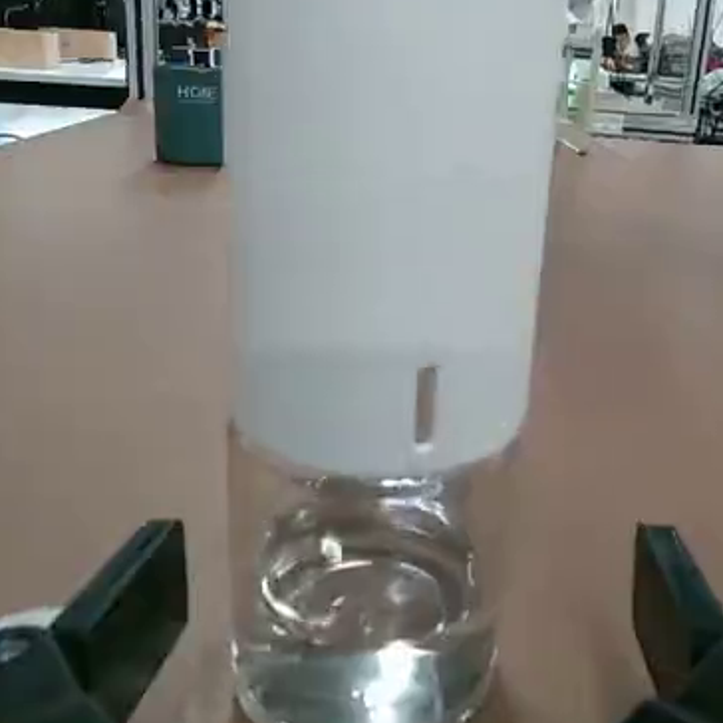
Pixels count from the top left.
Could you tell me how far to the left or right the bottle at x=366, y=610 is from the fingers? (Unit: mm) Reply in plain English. 9mm left, more or less.
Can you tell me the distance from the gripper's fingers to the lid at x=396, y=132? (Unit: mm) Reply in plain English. That's about 82mm.
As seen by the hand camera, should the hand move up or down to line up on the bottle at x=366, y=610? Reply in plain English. That's a move down.
